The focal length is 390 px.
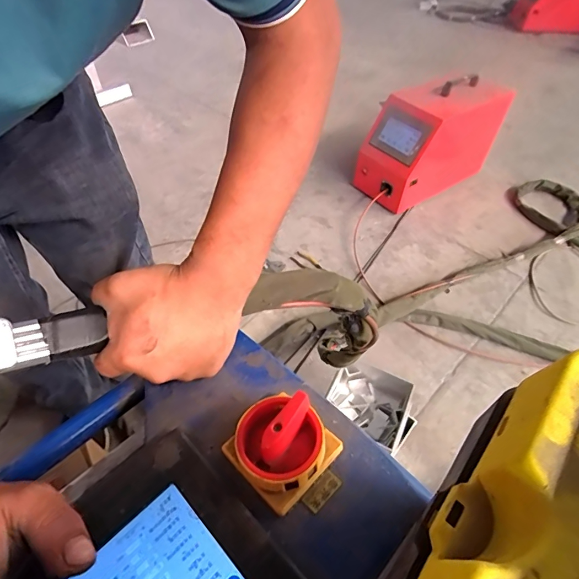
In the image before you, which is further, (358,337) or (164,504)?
(358,337)

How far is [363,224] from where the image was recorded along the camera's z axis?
1.54 m

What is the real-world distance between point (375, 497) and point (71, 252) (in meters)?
0.52

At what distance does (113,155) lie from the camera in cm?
52.7

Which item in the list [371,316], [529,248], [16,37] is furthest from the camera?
[529,248]

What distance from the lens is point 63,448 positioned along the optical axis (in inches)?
12.82

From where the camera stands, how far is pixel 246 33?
322 millimetres

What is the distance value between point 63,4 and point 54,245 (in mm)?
407

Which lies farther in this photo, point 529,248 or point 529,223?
point 529,223

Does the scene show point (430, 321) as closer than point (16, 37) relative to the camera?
No

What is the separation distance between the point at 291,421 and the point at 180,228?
4.430ft

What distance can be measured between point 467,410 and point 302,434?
88.9cm

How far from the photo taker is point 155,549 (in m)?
0.25

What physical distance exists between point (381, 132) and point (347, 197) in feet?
0.95

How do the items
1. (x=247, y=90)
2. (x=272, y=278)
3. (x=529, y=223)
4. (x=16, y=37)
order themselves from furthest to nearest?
1. (x=529, y=223)
2. (x=272, y=278)
3. (x=247, y=90)
4. (x=16, y=37)

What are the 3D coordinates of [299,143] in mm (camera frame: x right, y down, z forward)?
(8, -117, 310)

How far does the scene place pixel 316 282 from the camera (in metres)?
0.41

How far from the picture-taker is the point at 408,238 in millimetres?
1488

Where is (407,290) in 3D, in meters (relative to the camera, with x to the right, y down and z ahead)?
(0.388, 0.005, 1.278)

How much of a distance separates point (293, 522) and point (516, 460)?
18.5 centimetres

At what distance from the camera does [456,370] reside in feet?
3.58

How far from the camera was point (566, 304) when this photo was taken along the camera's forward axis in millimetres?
1205

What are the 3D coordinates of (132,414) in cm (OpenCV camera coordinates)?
(-38.1, 30.2, 93.8)
